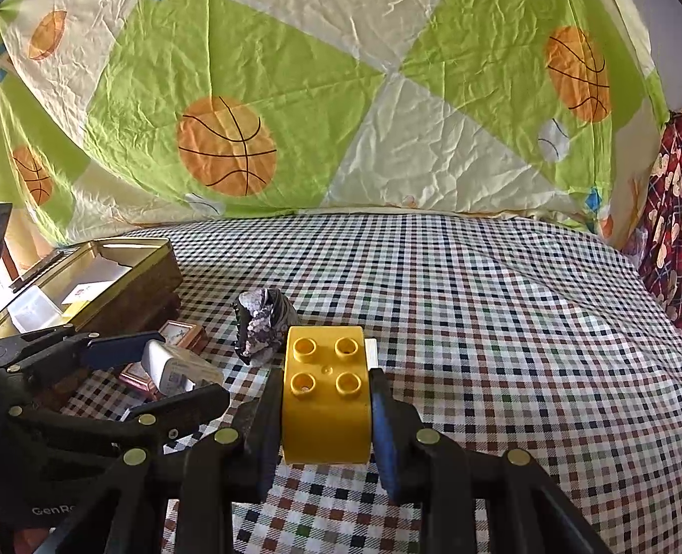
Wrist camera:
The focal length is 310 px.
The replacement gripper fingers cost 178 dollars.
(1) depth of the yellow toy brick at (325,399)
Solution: Approximately 99 millimeters.
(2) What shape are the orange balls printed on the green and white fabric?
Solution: Round
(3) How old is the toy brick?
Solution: I can't tell its age from the photo.
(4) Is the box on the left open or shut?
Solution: It's open
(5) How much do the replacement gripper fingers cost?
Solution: 178 dollars
